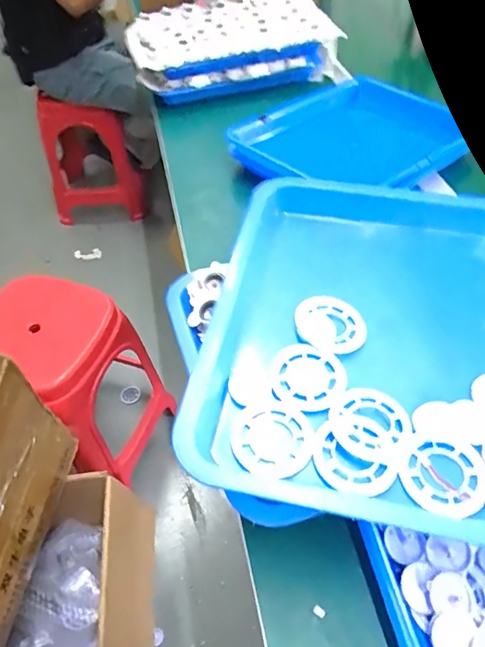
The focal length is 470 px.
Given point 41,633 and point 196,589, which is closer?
point 41,633

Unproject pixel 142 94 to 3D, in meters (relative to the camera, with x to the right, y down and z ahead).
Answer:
(-0.316, -0.721, 1.496)

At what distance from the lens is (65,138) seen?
1.636 metres

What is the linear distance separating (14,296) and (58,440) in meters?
0.360

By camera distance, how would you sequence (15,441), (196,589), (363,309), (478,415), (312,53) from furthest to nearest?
(196,589) → (312,53) → (15,441) → (363,309) → (478,415)

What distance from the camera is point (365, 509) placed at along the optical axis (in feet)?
0.941

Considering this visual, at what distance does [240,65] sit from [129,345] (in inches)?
23.05

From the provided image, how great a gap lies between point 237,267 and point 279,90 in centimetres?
65.3

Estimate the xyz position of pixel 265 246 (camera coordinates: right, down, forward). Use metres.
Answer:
(0.022, -0.073, 0.451)

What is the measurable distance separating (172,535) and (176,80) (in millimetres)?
971

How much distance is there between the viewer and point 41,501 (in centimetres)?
71.9

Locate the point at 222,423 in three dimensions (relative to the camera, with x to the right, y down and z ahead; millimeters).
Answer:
(-15, 73, 341)

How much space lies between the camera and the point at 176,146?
956mm

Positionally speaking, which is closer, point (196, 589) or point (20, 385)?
point (20, 385)

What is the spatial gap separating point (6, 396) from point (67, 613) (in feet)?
1.425

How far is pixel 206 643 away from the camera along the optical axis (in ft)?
3.071

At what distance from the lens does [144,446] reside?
1.131 metres

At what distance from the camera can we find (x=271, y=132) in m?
0.786

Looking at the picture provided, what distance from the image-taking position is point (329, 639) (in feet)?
1.073

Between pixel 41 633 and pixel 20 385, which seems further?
pixel 41 633

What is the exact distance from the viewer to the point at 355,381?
14.36 inches

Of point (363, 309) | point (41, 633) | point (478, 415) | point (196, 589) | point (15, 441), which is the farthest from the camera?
point (196, 589)

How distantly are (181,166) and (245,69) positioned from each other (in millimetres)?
216
